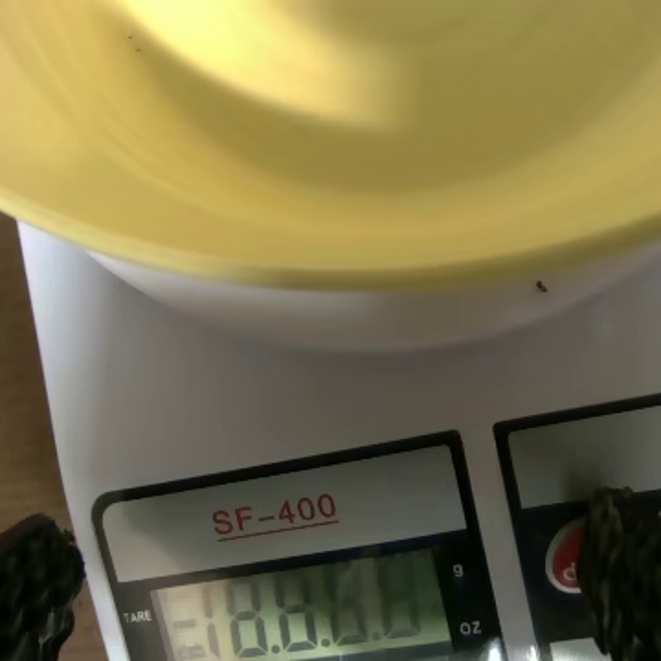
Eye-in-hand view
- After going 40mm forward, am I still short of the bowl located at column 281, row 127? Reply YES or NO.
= NO.
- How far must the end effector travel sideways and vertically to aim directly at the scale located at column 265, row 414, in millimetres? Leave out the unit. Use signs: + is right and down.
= -9, -15
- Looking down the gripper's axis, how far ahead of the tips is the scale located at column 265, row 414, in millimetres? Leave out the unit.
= 15
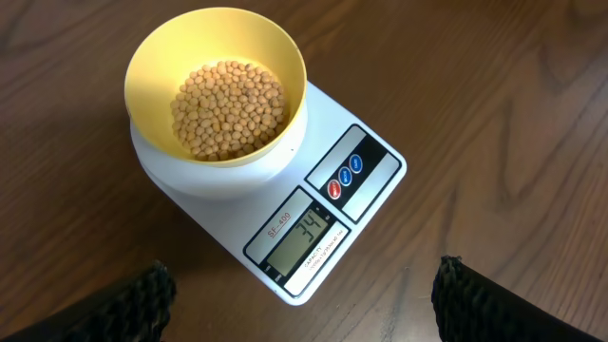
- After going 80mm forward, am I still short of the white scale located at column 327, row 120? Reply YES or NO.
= YES.
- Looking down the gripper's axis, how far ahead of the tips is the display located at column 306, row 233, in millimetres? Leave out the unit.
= 124
